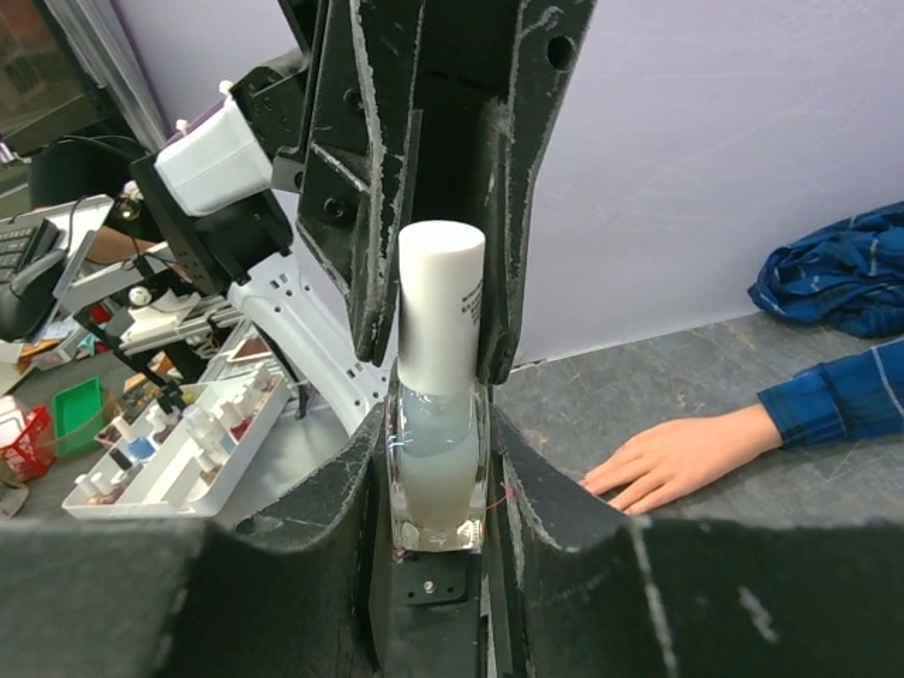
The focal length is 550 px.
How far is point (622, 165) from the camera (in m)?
0.686
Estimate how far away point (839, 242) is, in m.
0.633
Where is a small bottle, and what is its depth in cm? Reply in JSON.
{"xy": [143, 451], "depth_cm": 84.8}
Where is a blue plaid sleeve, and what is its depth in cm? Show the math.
Pixel: (849, 396)
Edges: (829, 363), (853, 438)
Size in pixels = √((853 - 829)² + (438 - 363)²) = 79 px
True size ≈ 7.2 cm
Depth = focal length × true size / size in pixels = 550 × 7.2 / 79 = 50.1 cm
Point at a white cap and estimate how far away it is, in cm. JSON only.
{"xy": [120, 423], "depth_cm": 86.9}
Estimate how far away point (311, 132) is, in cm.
15.4
